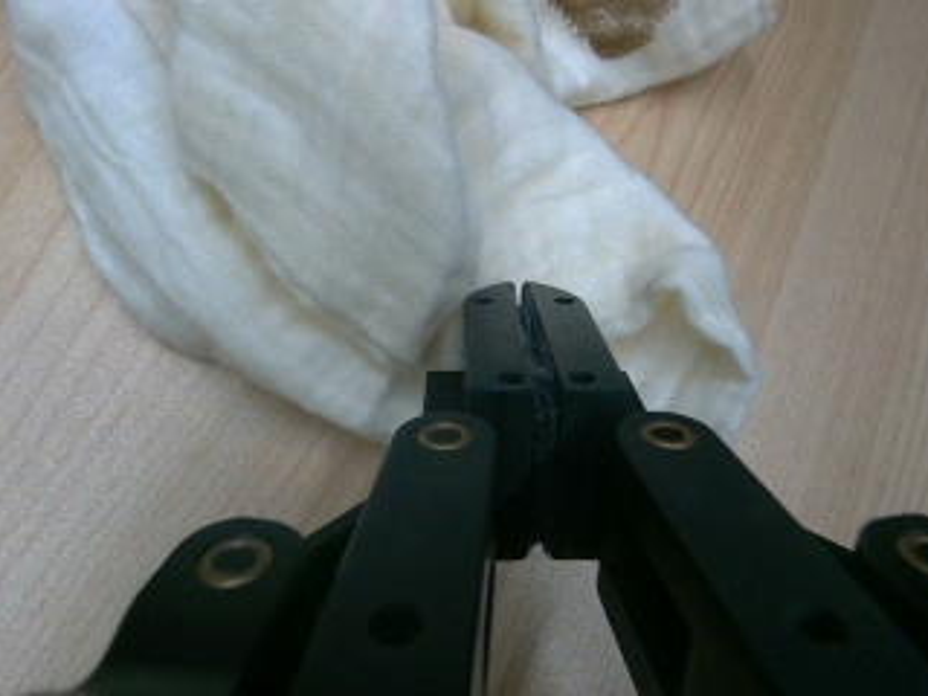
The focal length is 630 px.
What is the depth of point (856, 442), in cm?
12.0
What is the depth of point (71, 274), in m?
0.11
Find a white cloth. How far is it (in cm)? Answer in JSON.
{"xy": [334, 166], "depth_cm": 7.8}
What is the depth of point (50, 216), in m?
0.11
